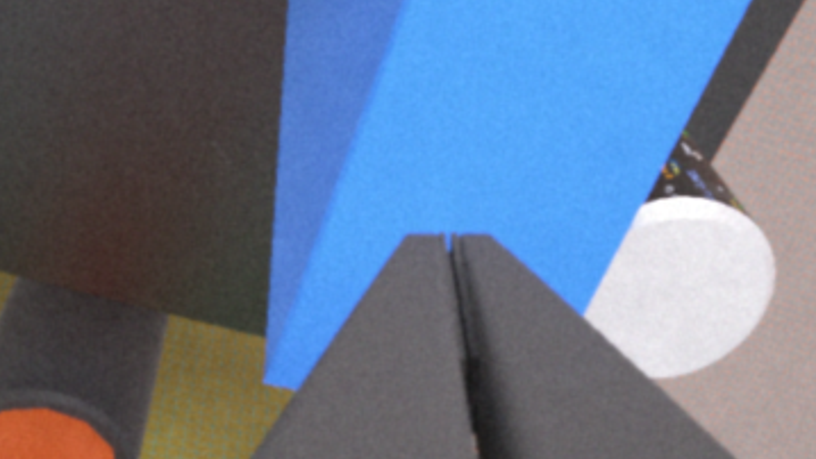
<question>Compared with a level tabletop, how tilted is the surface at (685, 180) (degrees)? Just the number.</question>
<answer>90</answer>
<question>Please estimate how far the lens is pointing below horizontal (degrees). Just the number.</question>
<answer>58</answer>
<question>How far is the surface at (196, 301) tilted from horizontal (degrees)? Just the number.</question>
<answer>0</answer>
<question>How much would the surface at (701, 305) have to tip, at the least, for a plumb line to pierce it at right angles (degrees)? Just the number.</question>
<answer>0</answer>
